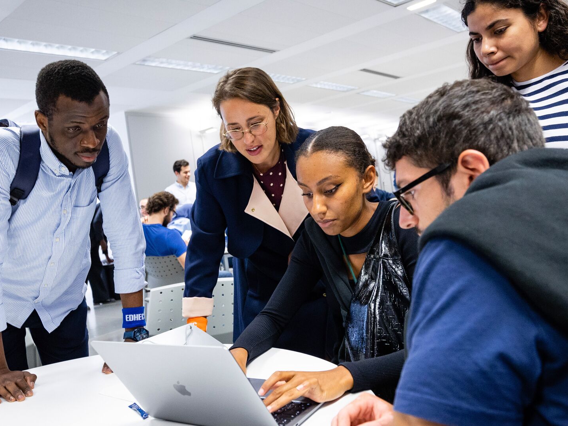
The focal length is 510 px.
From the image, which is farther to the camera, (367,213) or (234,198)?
(234,198)

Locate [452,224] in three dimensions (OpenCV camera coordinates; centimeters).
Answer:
(17, 1, 51)

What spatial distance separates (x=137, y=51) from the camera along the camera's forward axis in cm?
591

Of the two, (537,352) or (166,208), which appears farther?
(166,208)

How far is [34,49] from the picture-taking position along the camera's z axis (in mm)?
5522

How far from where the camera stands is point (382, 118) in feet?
45.1

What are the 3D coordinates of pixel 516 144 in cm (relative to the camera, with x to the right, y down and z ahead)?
(30, -9, 65)

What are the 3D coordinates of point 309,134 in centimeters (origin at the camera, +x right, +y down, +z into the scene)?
(9, -29, 183)

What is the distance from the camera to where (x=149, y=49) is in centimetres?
588

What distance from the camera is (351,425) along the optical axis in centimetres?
90

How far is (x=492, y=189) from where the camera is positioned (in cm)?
53

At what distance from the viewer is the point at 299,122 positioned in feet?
41.4

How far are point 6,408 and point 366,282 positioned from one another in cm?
95

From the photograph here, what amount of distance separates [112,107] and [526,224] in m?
8.73

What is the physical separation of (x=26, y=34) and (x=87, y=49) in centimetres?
94

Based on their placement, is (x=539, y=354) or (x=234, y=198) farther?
(x=234, y=198)

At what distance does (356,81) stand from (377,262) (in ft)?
26.4

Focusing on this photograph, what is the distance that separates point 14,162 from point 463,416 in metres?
1.44

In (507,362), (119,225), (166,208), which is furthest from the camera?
(166,208)

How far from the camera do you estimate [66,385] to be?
1345mm

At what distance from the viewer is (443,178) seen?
68 centimetres

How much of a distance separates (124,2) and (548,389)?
485 centimetres

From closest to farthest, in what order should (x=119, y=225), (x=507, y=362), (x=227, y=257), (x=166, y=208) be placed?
(x=507, y=362) → (x=119, y=225) → (x=166, y=208) → (x=227, y=257)
